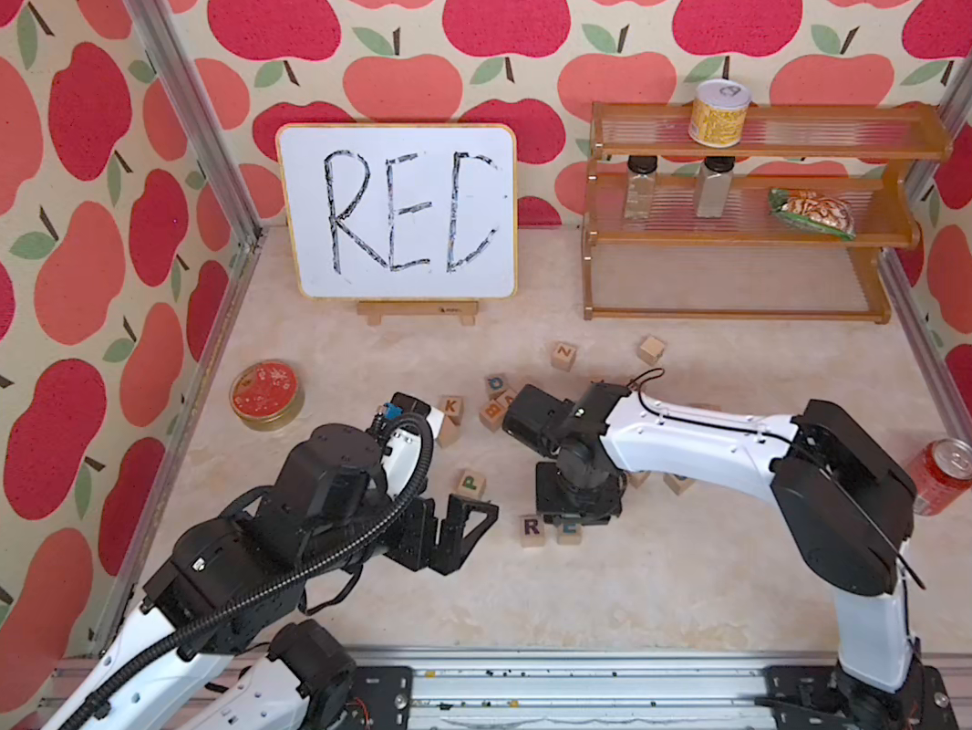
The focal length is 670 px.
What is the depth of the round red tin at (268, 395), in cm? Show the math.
Opposite edges: (233, 408), (303, 382)
Physical size ≈ 10.2 cm
Size in pixels = √((303 − 233)² + (408 − 382)²) = 75 px
Depth = focal length × physical size / size in pixels = 670 × 10.2 / 75 = 91.1 cm
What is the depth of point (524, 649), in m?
0.800
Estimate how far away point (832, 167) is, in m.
1.173
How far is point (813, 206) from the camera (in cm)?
96.5
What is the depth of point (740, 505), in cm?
90.8
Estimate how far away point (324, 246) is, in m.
1.020
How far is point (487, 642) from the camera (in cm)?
79.7
